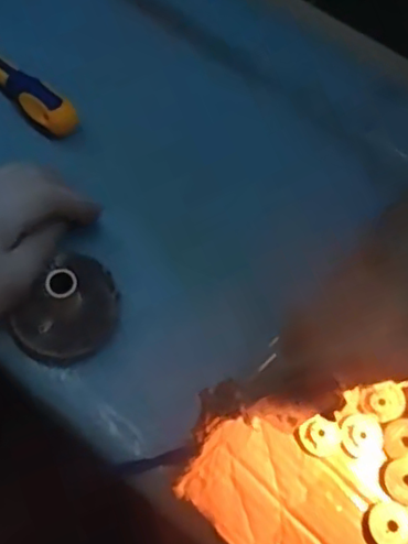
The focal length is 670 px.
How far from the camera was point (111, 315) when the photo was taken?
0.48m

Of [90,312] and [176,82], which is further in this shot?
[176,82]

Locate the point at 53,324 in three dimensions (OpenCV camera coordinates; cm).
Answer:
(-10.6, 3.6, 47.1)

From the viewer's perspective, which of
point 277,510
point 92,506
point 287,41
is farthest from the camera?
point 287,41

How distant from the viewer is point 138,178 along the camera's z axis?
0.66 metres

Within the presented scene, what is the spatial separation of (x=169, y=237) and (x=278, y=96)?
182 mm

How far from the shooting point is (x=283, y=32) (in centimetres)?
65.5

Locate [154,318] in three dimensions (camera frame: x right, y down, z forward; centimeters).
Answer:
(-5.1, 4.8, 70.5)

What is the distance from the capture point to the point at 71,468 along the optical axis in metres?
0.61

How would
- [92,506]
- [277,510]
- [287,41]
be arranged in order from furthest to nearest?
1. [287,41]
2. [92,506]
3. [277,510]

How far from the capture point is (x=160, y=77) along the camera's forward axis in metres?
0.65

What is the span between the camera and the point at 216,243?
2.329 ft

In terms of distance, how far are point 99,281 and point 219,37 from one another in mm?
317

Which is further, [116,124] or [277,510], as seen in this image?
[116,124]

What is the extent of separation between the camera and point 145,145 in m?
0.65

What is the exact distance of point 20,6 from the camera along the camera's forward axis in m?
0.62

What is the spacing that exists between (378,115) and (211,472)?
0.41 metres

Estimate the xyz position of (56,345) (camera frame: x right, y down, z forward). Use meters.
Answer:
(-0.103, 0.051, 0.471)

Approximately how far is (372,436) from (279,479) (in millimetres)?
68

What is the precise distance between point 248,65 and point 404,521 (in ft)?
1.39

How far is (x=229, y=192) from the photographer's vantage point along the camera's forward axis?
0.69 meters

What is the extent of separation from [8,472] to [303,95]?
0.45m

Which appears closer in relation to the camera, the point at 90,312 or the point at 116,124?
the point at 90,312
